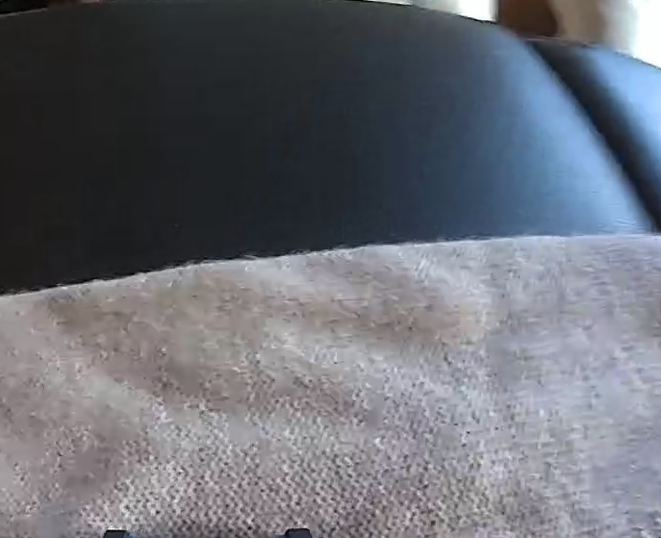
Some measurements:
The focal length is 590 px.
Of point (357, 132) and point (480, 452), the camera is farther from point (357, 132).
Point (159, 363) sits 137 mm from the camera.
In terms of distance to the camera, between point (183, 162) and point (603, 273) the larger belongs to point (183, 162).
Of point (162, 164) and point (404, 407), nearest the camera position is point (404, 407).
The distance separating point (480, 452) and point (603, 273) is roughly 82 mm.
distance from point (183, 162) to point (357, 132) is roughly 69 mm
